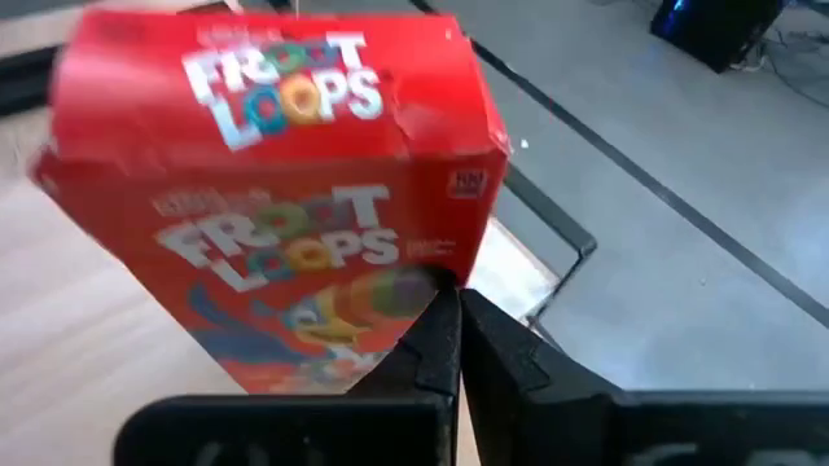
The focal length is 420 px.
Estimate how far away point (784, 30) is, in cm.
241.1
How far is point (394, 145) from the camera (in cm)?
6.9
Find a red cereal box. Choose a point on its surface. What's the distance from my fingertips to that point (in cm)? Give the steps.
Where the fingertips would meet: at (463, 304), depth ≈ 10.9 cm
Red cereal box: at (275, 159), depth ≈ 6.7 cm
Forward = object depth - fingertip depth = 6.7 - 10.9 = -4.2 cm
Right of the fingertips ≈ -3.4 cm
Down from the fingertips ≈ -3.0 cm
Total distance = sqrt(forward^2 + right^2 + down^2) = sqrt((-4.2)^2 + (-3.4)^2 + (-3.0)^2) = 6.2 cm
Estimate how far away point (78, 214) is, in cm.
6.9
